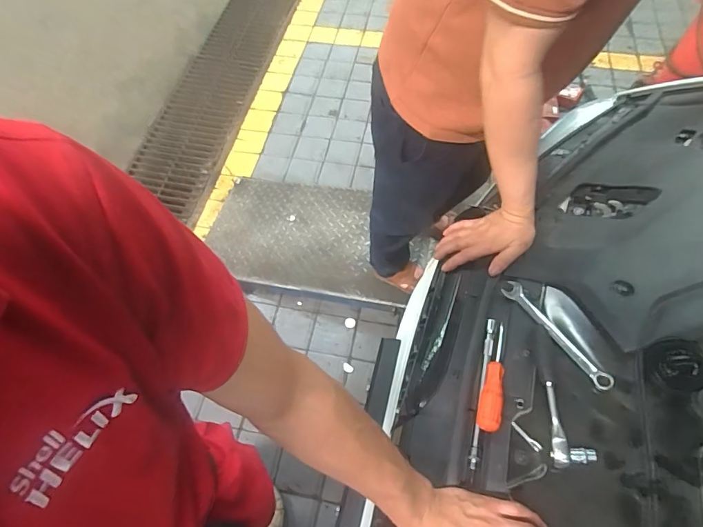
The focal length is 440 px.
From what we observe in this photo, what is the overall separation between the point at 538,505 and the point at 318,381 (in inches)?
13.53

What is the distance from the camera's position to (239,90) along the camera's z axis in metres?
2.449

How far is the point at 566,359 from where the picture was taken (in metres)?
0.627

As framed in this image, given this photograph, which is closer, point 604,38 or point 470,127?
point 604,38

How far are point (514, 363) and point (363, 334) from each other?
3.281 ft

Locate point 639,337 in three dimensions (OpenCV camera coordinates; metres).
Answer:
(0.412, 0.106, 0.623)

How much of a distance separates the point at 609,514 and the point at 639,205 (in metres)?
0.512

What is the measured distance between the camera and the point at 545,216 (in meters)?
0.762

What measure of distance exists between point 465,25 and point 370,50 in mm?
2051

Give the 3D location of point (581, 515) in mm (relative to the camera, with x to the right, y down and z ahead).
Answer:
(276, 302, 522)

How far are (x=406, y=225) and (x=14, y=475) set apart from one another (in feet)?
3.274

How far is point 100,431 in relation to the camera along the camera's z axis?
0.249 metres

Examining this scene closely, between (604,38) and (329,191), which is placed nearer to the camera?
(604,38)

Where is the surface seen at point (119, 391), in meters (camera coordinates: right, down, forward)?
(-0.136, 0.075, 0.254)

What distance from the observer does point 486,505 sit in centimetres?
52.1

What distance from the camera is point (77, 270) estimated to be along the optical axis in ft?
0.714

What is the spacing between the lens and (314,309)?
166.5 centimetres

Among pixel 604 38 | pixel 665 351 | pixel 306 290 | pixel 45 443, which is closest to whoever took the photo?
pixel 45 443

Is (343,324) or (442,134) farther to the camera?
(343,324)

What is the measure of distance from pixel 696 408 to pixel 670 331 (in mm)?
104

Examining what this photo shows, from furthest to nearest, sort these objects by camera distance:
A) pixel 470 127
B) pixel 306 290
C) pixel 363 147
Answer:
pixel 363 147 > pixel 306 290 > pixel 470 127

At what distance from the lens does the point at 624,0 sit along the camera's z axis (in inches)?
22.13

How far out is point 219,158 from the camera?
214.7cm
